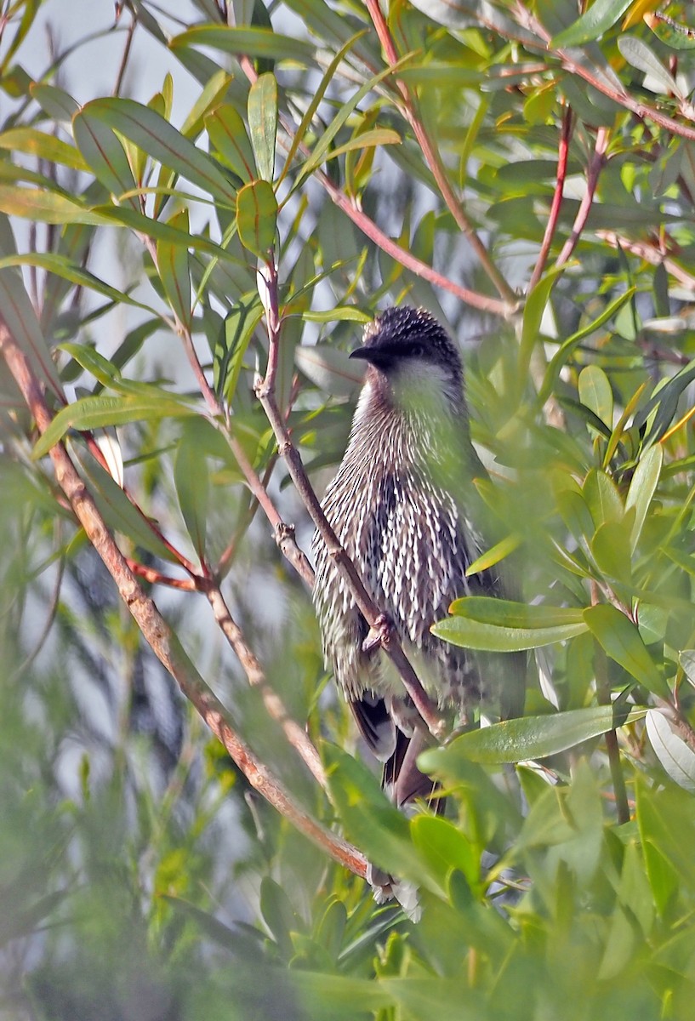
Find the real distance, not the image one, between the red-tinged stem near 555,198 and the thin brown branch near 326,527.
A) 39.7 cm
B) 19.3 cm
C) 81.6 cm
B) 19.3 cm
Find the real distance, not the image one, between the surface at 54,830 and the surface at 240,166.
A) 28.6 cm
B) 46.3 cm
A) 28.6 cm
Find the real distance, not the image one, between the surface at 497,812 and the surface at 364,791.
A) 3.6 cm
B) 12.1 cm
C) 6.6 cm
A) 3.6 cm
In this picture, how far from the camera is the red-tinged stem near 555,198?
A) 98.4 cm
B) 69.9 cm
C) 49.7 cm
B) 69.9 cm
